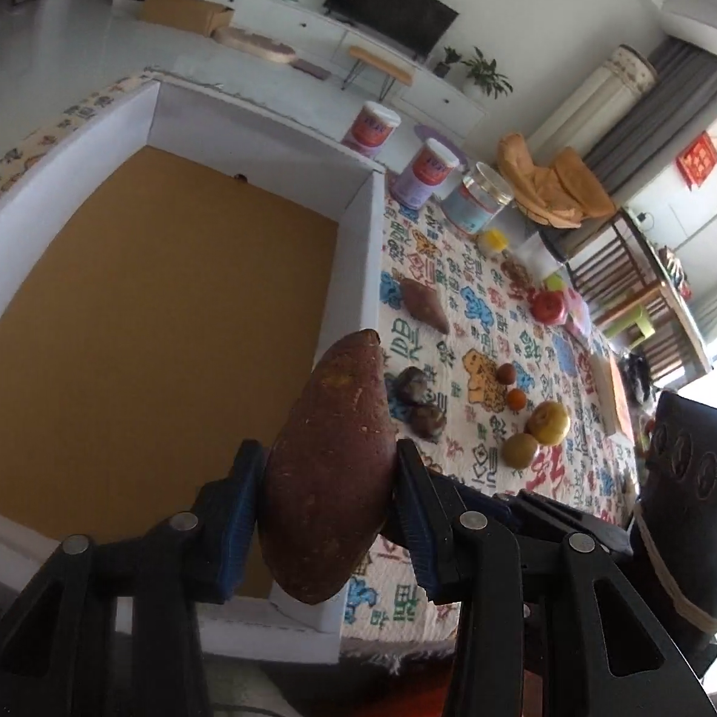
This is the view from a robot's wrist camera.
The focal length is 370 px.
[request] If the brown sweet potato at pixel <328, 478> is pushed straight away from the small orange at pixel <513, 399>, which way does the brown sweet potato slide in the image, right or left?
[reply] left
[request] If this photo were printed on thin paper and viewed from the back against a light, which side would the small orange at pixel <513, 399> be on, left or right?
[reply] left
